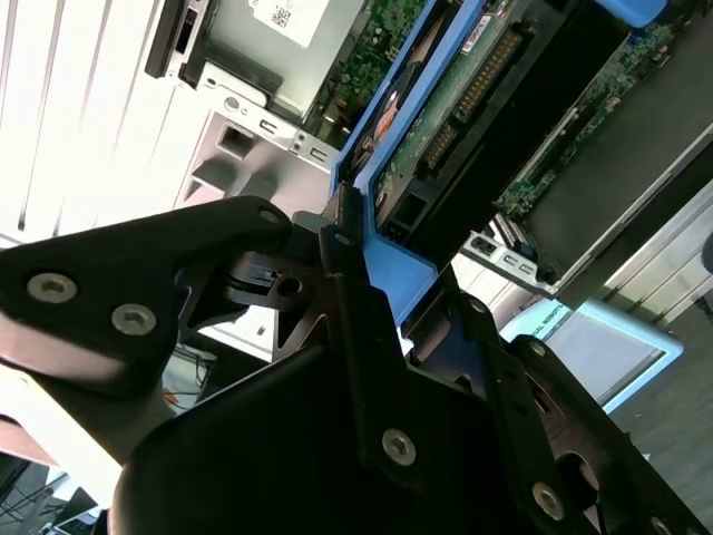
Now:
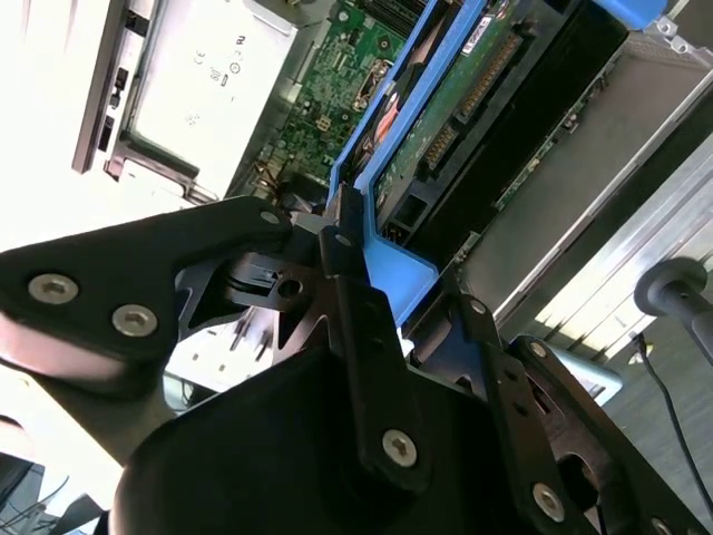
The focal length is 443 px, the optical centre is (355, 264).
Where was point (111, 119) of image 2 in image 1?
[194, 14]
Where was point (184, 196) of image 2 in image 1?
[266, 107]
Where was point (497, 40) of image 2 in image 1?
moved
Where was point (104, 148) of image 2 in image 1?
[182, 49]
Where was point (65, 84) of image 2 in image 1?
out of view
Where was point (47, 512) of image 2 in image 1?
[54, 496]
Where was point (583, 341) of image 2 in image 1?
[642, 304]
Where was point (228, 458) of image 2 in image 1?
on the gripper
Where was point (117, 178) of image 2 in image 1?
[194, 85]
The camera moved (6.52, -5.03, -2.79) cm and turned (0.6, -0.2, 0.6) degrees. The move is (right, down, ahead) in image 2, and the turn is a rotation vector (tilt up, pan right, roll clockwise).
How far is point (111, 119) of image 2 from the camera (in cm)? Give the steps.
Same point in image 1: (194, 14)
Lens distortion: small
With the camera's turn undone = (194, 14) rotated by (-0.6, 0.2, -0.6) degrees = (194, 22)
Shift in y = 22 - 119 = -97 px
Pixels from centre = 22 - 264 = -242 px
Depth = (focal length * move down - pixels from centre * move ahead) / shift = (443 * (-5.03) - (-242) * (-2.79)) / (-97) = (-2228.29 - 675.18) / (-97) = -2903.47 / (-97) = 29.9 cm
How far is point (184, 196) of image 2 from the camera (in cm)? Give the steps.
Same point in image 1: (266, 107)
Lens distortion: small
With the camera's turn undone = (266, 107) rotated by (-0.6, 0.2, -0.6) degrees = (266, 113)
Shift in y = 113 - 196 = -83 px
Pixels from centre = 113 - 264 = -151 px
Depth = (focal length * move down - pixels from centre * move ahead) / shift = (443 * (-5.03) - (-151) * (-2.79)) / (-83) = (-2228.29 - 421.29) / (-83) = -2649.58 / (-83) = 31.9 cm
